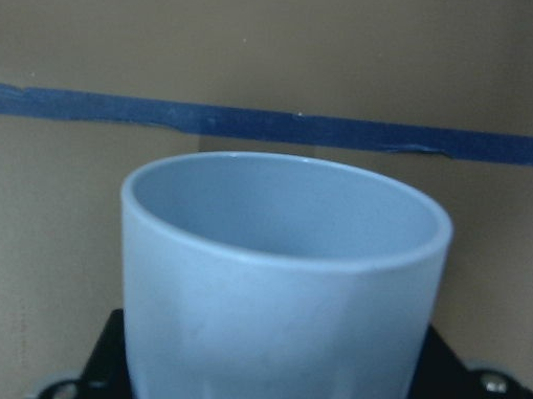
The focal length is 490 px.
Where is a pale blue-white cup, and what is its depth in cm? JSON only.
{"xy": [283, 272], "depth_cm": 9.5}
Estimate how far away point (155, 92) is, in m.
0.156
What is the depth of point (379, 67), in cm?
15.8
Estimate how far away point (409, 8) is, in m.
0.156
